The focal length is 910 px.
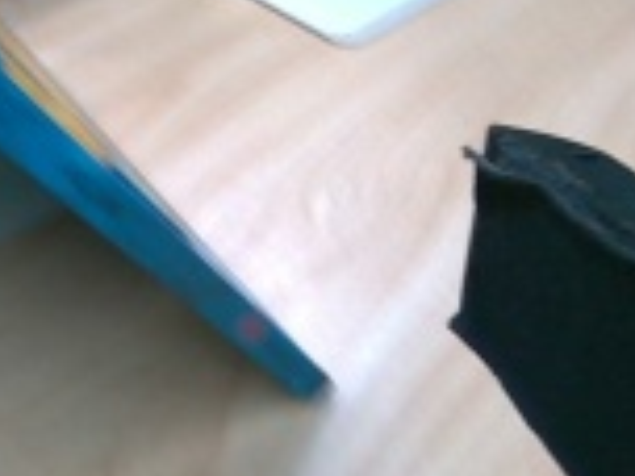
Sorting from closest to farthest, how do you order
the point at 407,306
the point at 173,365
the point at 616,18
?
the point at 173,365 → the point at 407,306 → the point at 616,18

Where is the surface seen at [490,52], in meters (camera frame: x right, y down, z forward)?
(0.060, -0.067, 0.342)

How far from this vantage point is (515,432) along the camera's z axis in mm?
232

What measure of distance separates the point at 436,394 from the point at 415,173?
8.2 centimetres

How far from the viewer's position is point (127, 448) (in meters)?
0.22

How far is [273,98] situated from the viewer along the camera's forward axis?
317 mm

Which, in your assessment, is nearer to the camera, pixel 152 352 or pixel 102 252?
pixel 152 352

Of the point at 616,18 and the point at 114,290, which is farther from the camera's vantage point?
the point at 616,18

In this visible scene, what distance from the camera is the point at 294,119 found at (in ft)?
1.01

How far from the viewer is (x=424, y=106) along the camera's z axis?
0.32 m

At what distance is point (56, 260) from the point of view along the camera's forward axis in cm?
25.7

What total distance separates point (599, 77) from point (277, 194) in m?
0.13

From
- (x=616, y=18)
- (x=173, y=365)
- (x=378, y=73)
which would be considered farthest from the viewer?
(x=616, y=18)

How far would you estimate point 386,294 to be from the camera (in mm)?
258

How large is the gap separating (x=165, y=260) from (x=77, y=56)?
0.632 ft

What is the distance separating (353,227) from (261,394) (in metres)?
0.07

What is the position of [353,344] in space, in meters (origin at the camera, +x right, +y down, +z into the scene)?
(0.008, 0.028, 0.245)

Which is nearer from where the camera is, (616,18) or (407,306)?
(407,306)

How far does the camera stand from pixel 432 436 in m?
0.23

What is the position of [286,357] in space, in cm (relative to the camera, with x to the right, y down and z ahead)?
(-0.8, 2.7, 21.3)

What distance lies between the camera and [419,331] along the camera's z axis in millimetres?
250

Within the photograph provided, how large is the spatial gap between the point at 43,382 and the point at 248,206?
0.278 feet

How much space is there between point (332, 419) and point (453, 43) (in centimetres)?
16.9
